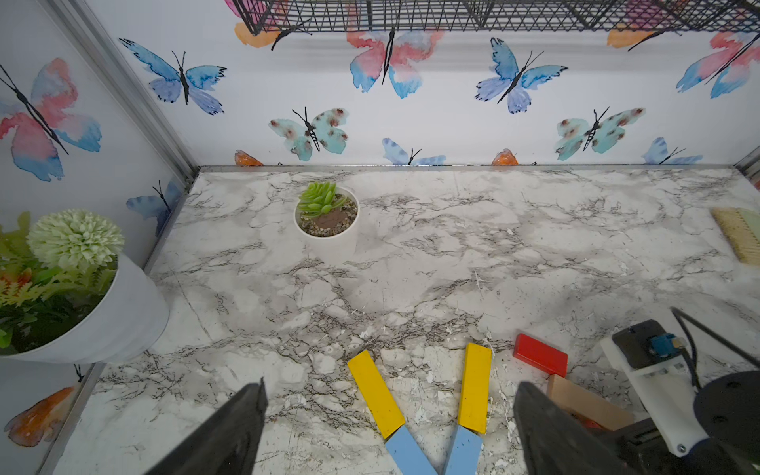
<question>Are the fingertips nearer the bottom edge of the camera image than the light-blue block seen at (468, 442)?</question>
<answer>Nope.</answer>
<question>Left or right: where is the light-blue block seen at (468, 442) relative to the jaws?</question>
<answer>Right.</answer>
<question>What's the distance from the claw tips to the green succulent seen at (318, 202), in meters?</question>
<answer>0.288 m away.</answer>
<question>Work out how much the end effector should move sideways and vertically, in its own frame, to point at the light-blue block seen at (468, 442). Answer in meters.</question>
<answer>The gripper should go 0.094 m right and 0.231 m down.</answer>
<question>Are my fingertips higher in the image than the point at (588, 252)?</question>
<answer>Nope.</answer>
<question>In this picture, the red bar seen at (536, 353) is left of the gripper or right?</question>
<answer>That's right.</answer>
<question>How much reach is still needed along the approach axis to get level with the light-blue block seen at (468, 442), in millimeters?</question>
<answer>Still 107 mm.</answer>
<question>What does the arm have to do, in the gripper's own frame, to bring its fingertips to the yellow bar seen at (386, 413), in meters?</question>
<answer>Measured from the fingertips in the gripper's own frame, the yellow bar seen at (386, 413) lies 0.003 m right, 0.219 m down and 0.131 m forward.</answer>
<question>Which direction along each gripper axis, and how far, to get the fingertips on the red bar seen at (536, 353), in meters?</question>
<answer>The fingertips will meet the red bar seen at (536, 353) after a gripper-frame move of 0.198 m right, 0.188 m down and 0.184 m forward.</answer>
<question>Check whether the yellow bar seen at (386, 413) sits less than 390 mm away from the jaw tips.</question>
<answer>yep</answer>
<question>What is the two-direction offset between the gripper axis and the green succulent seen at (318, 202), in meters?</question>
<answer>The in-plane displacement from the gripper axis to the green succulent seen at (318, 202) amounts to 0.086 m left and 0.027 m down.</answer>
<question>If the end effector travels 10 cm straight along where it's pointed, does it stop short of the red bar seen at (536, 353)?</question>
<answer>yep</answer>
